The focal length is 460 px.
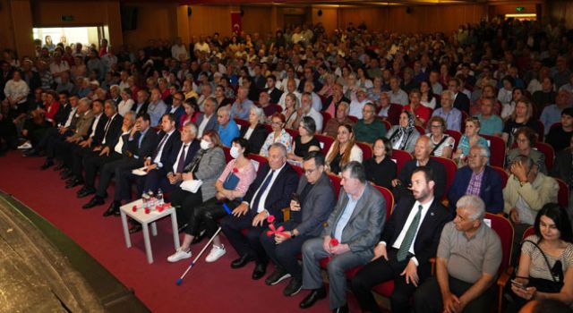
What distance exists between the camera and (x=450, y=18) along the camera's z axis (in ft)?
70.3

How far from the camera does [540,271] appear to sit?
2.84m

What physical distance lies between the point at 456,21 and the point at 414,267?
20.7 m

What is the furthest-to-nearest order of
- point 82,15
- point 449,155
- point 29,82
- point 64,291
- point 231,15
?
point 231,15, point 82,15, point 29,82, point 449,155, point 64,291

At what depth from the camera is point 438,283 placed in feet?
10.1

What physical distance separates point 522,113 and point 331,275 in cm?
363

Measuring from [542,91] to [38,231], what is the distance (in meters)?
7.65

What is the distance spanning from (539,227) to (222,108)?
415cm

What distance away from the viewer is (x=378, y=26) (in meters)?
23.8

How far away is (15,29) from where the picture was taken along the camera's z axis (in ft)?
41.1

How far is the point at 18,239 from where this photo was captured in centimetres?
127

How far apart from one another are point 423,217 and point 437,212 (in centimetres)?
11

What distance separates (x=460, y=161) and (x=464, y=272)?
201 cm

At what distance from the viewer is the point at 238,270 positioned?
4.22 metres

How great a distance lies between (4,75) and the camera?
10617 millimetres

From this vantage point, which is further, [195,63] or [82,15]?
[82,15]

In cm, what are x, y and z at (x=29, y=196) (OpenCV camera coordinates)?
(-352, 55, 630)

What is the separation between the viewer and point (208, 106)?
677 cm

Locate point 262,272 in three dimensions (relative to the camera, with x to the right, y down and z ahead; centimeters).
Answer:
(-21, 103, 409)

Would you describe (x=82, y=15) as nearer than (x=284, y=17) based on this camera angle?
Yes

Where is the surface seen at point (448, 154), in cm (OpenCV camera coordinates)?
(175, -2, 496)

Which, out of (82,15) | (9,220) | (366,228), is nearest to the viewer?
(9,220)

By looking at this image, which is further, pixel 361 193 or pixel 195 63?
pixel 195 63
